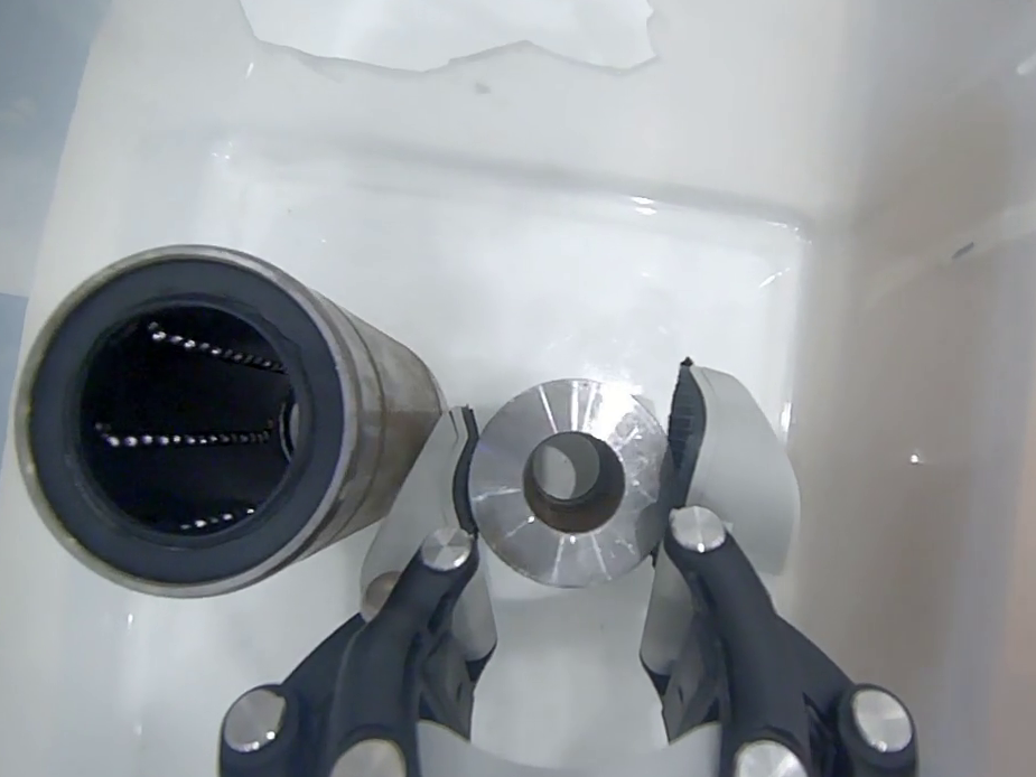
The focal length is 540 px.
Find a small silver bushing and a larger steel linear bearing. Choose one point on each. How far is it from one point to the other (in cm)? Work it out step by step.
Small silver bushing: at (510, 502), depth ~ 9.6 cm
Larger steel linear bearing: at (374, 404), depth ~ 8.3 cm
Offset in the image plane ~ 2.6 cm
Depth offset = 9.6 - 8.3 = 1.3 cm
Total distance = sqrt(offset in the image plane**2 + depth offset**2) = sqrt(2.6**2 + 1.3**2) = 2.9 cm
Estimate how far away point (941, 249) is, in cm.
10.4
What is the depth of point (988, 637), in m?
0.080
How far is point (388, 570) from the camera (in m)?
0.091
